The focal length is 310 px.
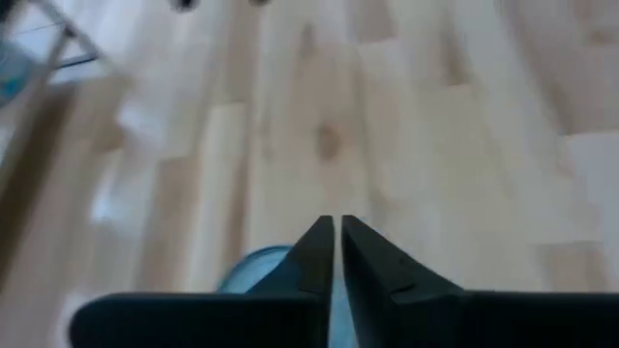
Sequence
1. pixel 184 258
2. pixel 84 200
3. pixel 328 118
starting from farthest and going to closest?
pixel 84 200, pixel 328 118, pixel 184 258

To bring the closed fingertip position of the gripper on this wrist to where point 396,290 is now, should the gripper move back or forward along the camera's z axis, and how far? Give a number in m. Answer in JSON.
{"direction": "back", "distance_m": 0.051}

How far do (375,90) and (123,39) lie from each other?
0.315 meters

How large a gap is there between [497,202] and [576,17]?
173mm

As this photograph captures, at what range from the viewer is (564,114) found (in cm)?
21.1

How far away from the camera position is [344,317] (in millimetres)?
187

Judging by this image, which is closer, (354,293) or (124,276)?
(354,293)

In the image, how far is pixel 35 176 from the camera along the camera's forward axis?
301 millimetres

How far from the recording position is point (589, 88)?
0.215m

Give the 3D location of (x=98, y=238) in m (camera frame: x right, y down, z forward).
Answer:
(-0.174, 0.050, 0.254)

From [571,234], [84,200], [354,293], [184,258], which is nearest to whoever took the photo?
[354,293]

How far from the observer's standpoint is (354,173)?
0.227 meters

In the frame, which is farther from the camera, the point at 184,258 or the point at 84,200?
the point at 84,200

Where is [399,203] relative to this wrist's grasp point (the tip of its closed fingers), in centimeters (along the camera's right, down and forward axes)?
(4.9, -0.1, 10.1)

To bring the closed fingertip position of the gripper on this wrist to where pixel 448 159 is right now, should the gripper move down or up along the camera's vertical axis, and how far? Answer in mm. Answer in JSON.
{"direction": "up", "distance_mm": 32}

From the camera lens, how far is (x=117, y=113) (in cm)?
31.4

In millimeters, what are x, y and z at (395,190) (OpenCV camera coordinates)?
(57, 9, 214)

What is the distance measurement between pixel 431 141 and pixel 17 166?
0.392 meters

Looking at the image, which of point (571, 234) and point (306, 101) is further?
point (306, 101)

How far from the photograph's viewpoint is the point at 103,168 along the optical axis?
28.6 centimetres

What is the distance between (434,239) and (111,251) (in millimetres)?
241

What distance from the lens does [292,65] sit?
28.8cm

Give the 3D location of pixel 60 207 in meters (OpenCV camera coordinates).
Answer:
(-0.224, 0.027, 0.277)

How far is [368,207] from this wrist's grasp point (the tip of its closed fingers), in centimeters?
10.8

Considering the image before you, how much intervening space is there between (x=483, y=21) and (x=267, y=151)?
0.691 feet

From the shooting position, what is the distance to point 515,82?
22.9cm

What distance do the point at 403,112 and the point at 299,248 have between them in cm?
19.0
